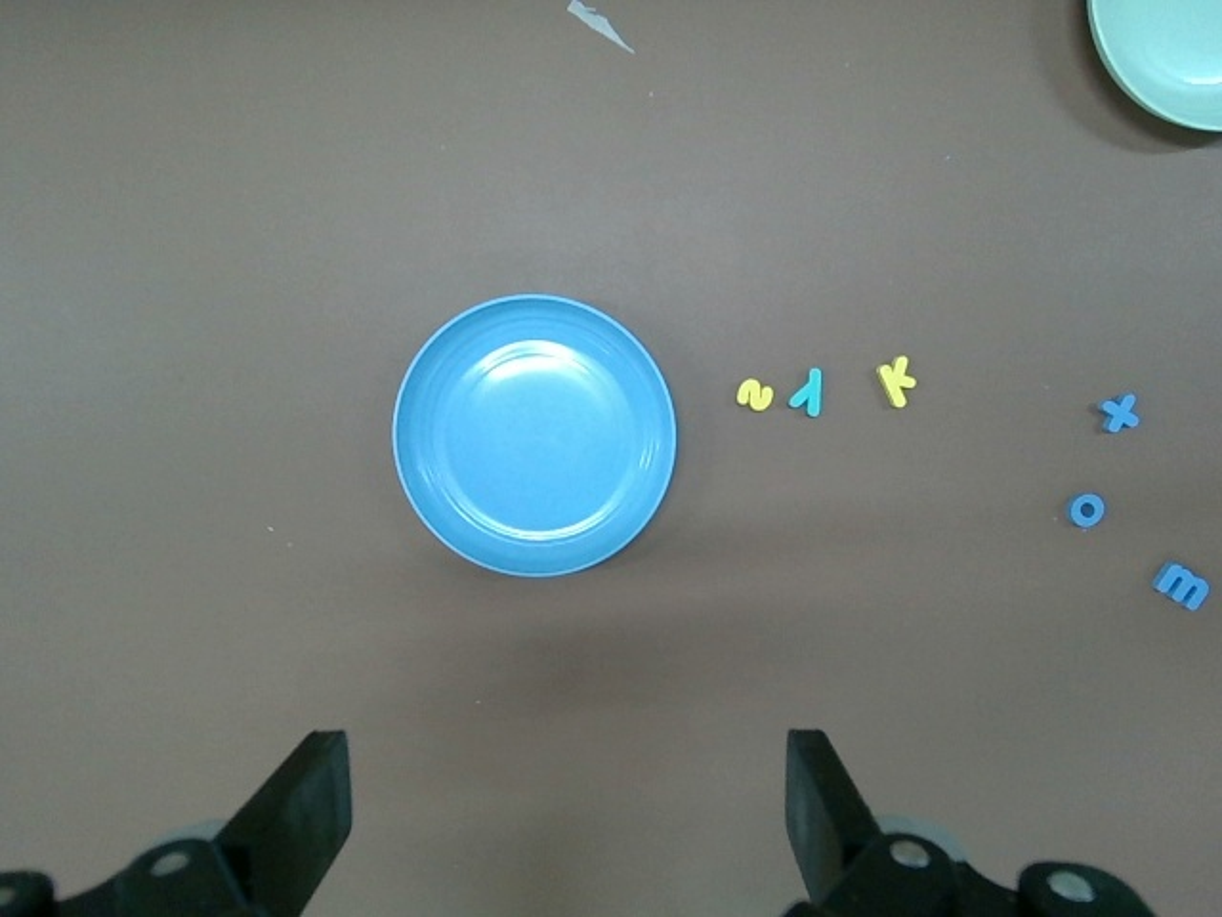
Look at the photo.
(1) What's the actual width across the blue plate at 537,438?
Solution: 196 mm
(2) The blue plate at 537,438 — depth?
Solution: 534 mm
